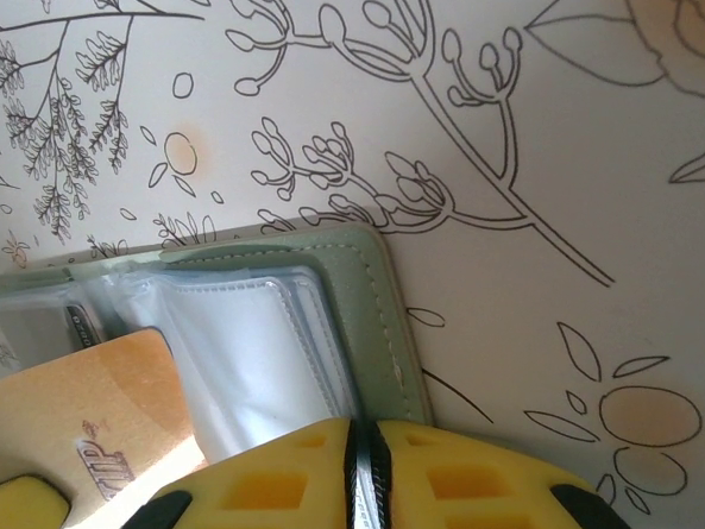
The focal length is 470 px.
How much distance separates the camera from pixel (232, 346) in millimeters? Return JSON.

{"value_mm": 98}

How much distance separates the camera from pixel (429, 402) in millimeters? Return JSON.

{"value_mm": 86}

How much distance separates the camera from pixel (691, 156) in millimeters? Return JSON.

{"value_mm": 52}

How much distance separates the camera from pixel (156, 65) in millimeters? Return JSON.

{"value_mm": 88}

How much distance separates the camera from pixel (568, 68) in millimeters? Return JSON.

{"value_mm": 54}

